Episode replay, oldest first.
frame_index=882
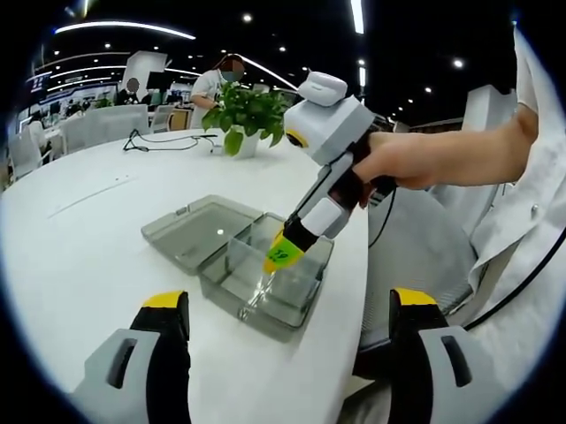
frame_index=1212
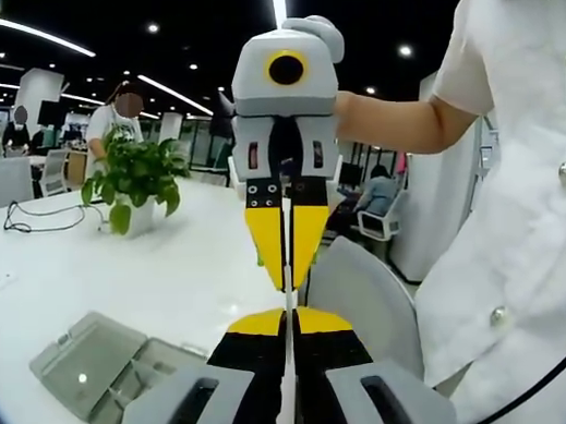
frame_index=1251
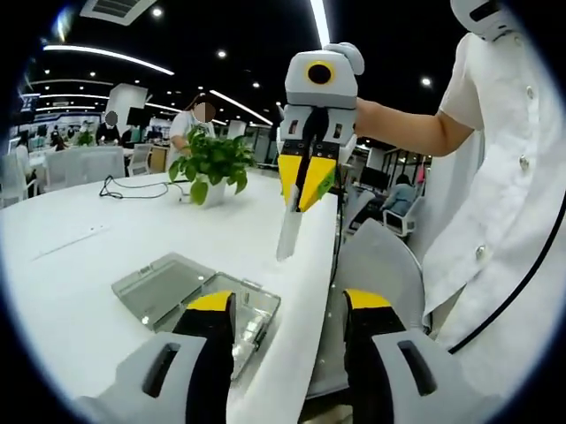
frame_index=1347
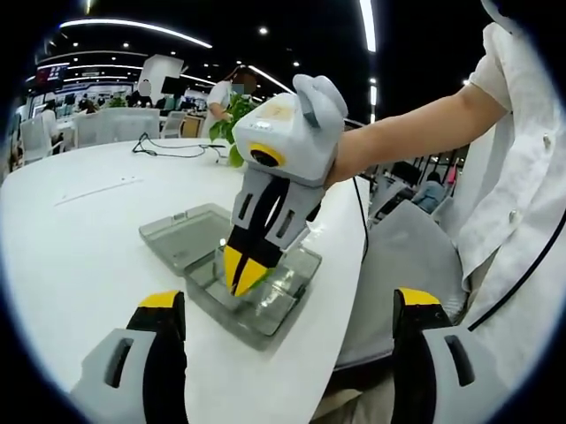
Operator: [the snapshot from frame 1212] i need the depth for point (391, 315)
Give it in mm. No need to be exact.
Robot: 252 millimetres.
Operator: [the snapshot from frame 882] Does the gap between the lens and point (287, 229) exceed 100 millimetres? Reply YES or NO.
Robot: YES.
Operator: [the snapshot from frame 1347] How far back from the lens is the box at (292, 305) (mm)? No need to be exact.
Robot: 184 millimetres.
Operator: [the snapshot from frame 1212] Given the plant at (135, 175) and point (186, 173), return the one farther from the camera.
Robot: Point (186, 173).
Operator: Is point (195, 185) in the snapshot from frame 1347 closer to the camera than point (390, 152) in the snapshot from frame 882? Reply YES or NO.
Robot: NO.
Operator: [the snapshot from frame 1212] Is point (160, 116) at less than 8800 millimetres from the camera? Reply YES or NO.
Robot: YES.
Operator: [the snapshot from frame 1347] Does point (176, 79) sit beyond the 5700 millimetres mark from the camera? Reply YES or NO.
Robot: NO.
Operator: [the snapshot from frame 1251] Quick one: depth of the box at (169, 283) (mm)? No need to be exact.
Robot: 248 millimetres.
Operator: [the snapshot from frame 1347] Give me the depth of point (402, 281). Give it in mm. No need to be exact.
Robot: 250 millimetres.
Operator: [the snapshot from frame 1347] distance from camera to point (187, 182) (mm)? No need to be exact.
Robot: 468 millimetres.
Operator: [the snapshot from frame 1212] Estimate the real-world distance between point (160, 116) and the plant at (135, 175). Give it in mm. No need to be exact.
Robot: 5289 millimetres.
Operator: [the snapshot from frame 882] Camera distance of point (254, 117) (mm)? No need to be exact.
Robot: 606 millimetres.
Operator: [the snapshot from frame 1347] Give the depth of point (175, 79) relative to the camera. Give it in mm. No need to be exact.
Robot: 2461 millimetres.
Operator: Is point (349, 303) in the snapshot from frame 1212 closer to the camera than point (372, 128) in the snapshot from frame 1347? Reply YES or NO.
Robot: NO.
